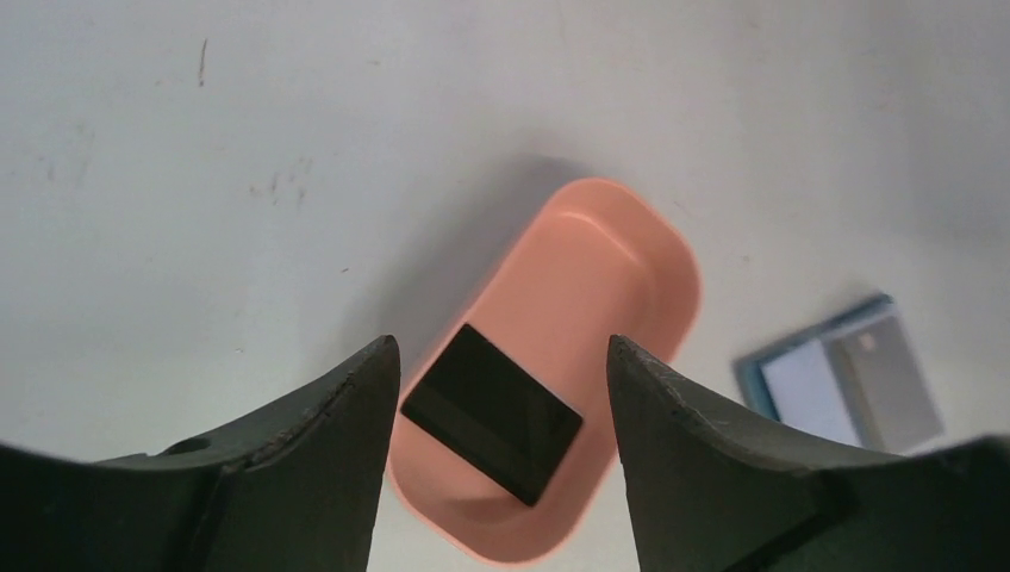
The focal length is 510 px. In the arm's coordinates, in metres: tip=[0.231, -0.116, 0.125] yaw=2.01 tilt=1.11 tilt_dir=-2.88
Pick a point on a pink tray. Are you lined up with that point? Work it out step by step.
Pink tray: pixel (594, 279)
Going straight down, the gripper lands at: (431, 366)
Gap right in the image ≈ 0.096 m
Gap up in the image ≈ 0.051 m
Image right, in the arm's axes = (cos(yaw), sin(yaw)) = (cos(2.01), sin(2.01)) = (-0.425, 0.905)
Image up, in the arm's axes = (-sin(yaw), cos(yaw)) = (-0.905, -0.425)
Move = gap right * image right + gap up * image up = 0.096 * (-0.425, 0.905) + 0.051 * (-0.905, -0.425) = (-0.087, 0.065) m
Target = tip + move = (0.231, -0.116) + (-0.087, 0.065) = (0.144, -0.051) m
Length of the move = sqrt((-0.087)^2 + 0.065^2) = 0.109 m
Lined up (within 0.02 m)? 0.109 >= 0.02, so no
